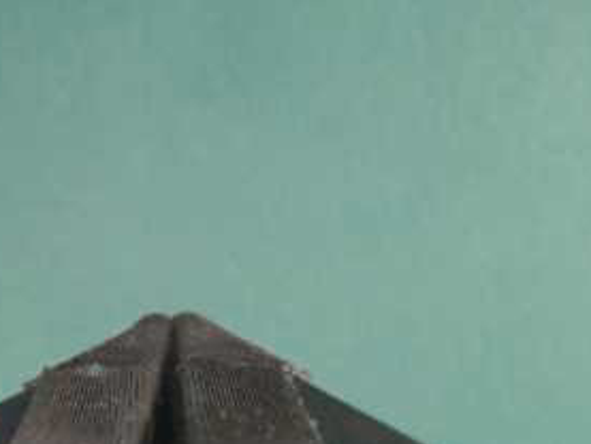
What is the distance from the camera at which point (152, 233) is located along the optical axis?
0.29m

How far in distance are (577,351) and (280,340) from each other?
0.206 ft

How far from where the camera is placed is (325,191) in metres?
0.29

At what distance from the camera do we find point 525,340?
29.4 centimetres

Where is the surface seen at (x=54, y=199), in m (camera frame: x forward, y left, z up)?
(0.284, 0.051, 0.005)

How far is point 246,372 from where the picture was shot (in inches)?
4.76

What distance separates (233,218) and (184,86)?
0.03 meters

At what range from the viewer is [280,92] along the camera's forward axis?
0.925 feet

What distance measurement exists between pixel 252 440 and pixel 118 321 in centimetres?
18.9

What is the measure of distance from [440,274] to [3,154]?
9.5 centimetres

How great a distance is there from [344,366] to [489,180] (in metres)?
0.05

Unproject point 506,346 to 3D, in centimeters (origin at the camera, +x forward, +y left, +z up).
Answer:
(29.4, -4.5, -2.7)

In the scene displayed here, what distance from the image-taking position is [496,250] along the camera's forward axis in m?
0.29

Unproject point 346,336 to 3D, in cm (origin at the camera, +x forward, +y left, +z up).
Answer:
(29.2, -1.1, -2.4)

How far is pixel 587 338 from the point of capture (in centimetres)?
29.4

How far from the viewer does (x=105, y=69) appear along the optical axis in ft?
0.92

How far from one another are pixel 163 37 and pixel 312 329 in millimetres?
69

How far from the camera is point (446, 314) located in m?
0.29
